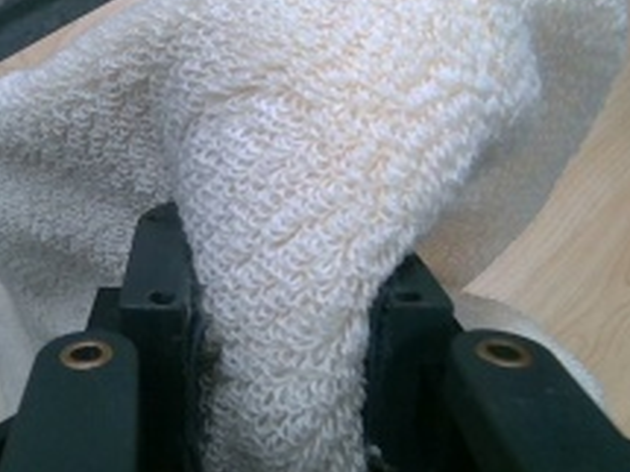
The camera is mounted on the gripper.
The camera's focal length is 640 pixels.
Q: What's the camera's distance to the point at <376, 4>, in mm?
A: About 86 millimetres
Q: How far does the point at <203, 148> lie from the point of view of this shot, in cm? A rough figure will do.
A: About 9 centimetres
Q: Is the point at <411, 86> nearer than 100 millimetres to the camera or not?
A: Yes
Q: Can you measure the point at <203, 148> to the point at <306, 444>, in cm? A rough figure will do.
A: About 4 centimetres
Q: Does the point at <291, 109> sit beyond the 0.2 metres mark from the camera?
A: No
